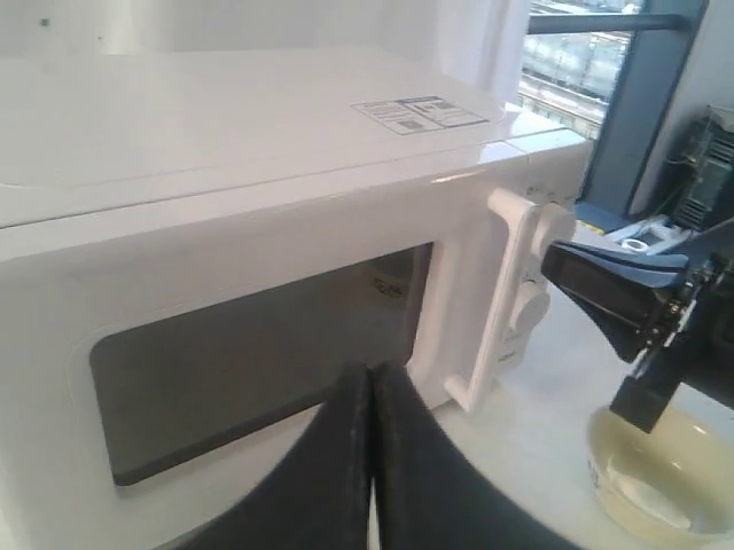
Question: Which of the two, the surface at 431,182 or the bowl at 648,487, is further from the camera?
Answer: The bowl at 648,487

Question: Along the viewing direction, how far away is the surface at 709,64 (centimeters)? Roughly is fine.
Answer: 218 cm

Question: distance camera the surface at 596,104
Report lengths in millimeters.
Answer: 2429 mm

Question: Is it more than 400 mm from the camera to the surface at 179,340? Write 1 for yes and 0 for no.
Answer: 0

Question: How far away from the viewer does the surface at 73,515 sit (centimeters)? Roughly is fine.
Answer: 32 cm

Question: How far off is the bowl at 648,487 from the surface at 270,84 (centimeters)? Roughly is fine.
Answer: 45 cm

